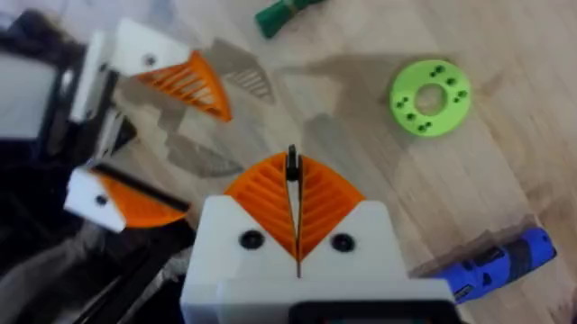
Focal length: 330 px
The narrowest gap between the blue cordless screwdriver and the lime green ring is 16.1 centimetres.
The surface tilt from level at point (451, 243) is 0 degrees.
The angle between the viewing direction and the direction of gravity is 18 degrees.
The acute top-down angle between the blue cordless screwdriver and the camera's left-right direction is 35 degrees.
